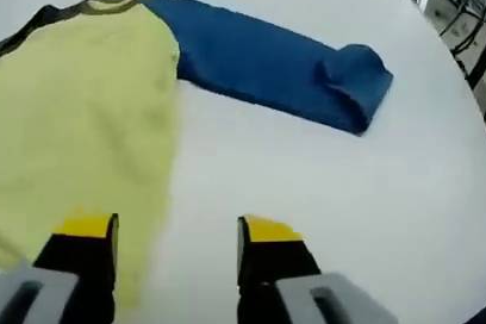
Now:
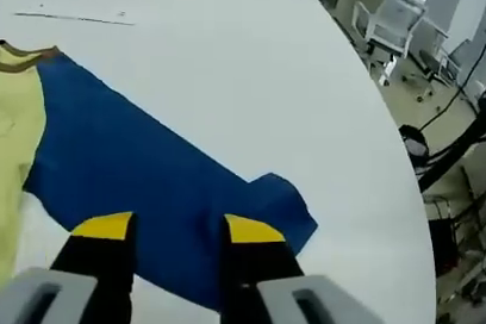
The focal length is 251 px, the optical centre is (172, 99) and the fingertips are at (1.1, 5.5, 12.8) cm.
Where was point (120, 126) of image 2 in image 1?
[236, 25]
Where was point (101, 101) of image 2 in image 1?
[212, 14]
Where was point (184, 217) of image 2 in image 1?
[303, 72]
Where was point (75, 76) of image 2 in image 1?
[180, 3]
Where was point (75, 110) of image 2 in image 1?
[193, 22]
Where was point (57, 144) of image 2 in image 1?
[191, 42]
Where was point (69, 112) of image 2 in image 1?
[189, 23]
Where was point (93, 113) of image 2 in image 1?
[210, 21]
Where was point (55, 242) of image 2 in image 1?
[216, 106]
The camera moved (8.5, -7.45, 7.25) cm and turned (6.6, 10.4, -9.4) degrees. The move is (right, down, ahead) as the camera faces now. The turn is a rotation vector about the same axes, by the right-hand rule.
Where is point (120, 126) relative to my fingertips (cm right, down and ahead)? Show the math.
Match in image 1: (236, 25)
Lens distortion: small
Corrected for the turn = (236, 25) rotated by (-6.6, -10.4, 9.4) degrees = (197, 64)
Shift in x = 197 − 120 = 77 px
Pixels from centre = 197 − 172 = 25 px
Depth = (focal length × move right − pixels from centre × move ahead) ÷ shift = (251 × 8.5 − 25 × 7.25) ÷ 77 = (2133.5 − 181.25) ÷ 77 = 1952.25 ÷ 77 = 25.4 cm
Right of the camera = (x − centre x) × depth ÷ focal length = (120 − 172) × 25.4 ÷ 251 = -5.3 cm
Down from the camera = (y − centre y) × depth ÷ focal length = (126 − 99) × 25.4 ÷ 251 = 2.7 cm
Offset = (right, down, depth) − fingertips = (-5.3, 2.7, 25.4) − (1.1, 5.5, 12.8) = (-6.4, -2.8, 12.6) cm
If I closed now, would that point be between the fingertips? no
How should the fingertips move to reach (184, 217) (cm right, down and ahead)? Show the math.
Match in image 1: (303, 72)
Lens distortion: too large to triangulate
Depth by eye ≈ 18.2 cm
Right of the camera ≈ 0.9 cm
Down from the camera ≈ 9.2 cm
Offset = (right, down, depth) − fingertips = (0.9, 9.2, 18.2) − (1.1, 5.5, 12.8) = (-0.2, 3.7, 5.4) cm
If I closed now, would that point be between the fingertips? no
